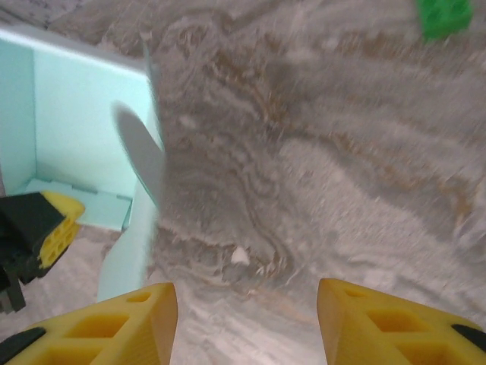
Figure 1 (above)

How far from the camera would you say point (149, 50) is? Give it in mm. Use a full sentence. Judging by eye, point (149, 50) is 436 millimeters from the camera.
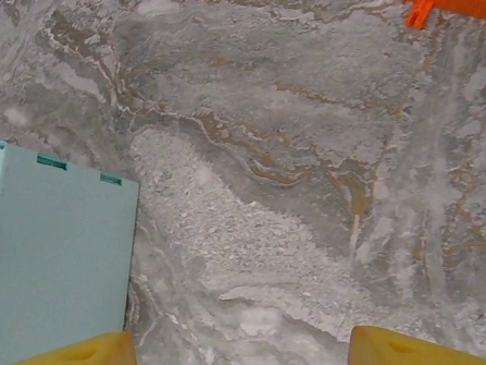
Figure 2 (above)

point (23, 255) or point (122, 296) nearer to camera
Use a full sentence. Of point (23, 255) and point (122, 296), the one in front from the camera's view is point (23, 255).
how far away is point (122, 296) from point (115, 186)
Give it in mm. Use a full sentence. From point (115, 186) to point (122, 296) it is 71 millimeters.
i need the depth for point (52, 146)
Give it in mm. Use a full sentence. Judging by eye, point (52, 146) is 331 millimeters from the camera.
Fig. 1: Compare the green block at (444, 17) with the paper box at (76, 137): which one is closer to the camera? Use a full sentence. Comparing the green block at (444, 17) with the paper box at (76, 137), the nearer to the camera is the green block.
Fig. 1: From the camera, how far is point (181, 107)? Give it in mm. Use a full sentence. The estimated depth of point (181, 107) from the camera is 385 millimeters.
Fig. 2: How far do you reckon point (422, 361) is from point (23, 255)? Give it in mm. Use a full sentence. The straight-line distance between point (422, 361) and point (23, 255) is 187 millimeters.
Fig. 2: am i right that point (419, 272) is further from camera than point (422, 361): Yes
